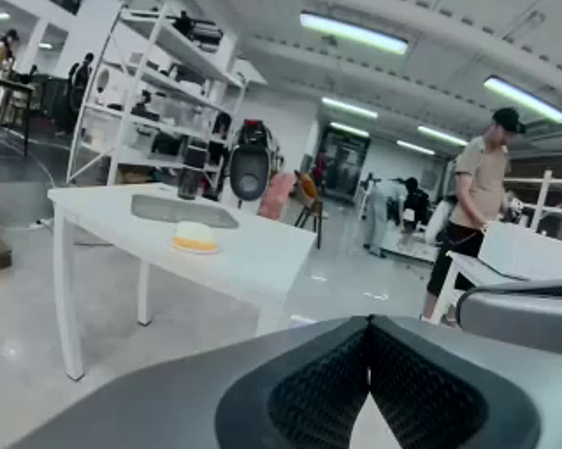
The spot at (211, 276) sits 0.677m from the camera.
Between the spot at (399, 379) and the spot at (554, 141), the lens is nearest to the spot at (399, 379).
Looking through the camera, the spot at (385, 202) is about 3.755m away.
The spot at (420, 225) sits 3.907m from the camera.
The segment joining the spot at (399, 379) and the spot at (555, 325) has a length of 0.068m.
